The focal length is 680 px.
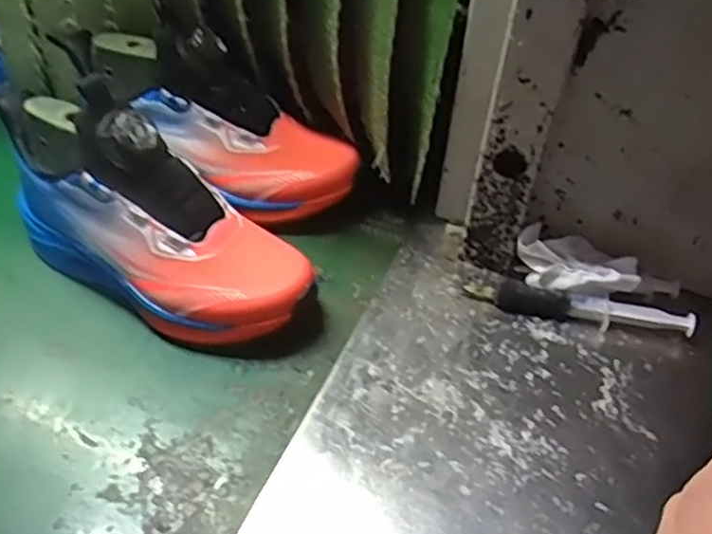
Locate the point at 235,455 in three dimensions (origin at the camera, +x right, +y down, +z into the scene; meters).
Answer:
(-0.076, 0.120, 0.425)

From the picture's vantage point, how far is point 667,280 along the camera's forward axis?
1.727 ft

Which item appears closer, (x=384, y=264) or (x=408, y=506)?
(x=408, y=506)

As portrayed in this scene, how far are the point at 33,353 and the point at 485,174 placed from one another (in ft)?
1.14

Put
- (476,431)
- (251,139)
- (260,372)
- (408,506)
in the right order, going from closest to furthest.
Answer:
(408,506), (476,431), (260,372), (251,139)

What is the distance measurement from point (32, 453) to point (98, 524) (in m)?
0.07

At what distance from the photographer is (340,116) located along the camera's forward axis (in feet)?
1.89

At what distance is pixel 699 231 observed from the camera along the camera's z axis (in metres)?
0.49

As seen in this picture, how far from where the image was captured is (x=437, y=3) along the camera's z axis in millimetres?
453

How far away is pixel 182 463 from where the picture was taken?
42.2cm

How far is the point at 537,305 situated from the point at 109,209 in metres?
0.31

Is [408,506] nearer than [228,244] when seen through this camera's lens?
Yes

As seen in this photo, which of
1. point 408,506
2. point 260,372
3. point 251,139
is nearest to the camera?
point 408,506

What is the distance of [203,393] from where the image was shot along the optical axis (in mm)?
460

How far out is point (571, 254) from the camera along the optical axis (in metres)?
0.49

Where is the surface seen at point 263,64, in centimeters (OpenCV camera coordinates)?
(-7.6, -16.6, 55.9)

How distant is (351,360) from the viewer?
0.45 meters

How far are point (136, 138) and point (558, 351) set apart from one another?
1.051 ft

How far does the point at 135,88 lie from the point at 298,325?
0.788 feet

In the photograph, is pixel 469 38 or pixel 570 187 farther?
pixel 570 187

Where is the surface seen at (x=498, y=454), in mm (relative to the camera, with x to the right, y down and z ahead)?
(85, 113, 402)

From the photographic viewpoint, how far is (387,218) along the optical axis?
0.61 m

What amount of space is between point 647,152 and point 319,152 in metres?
0.25
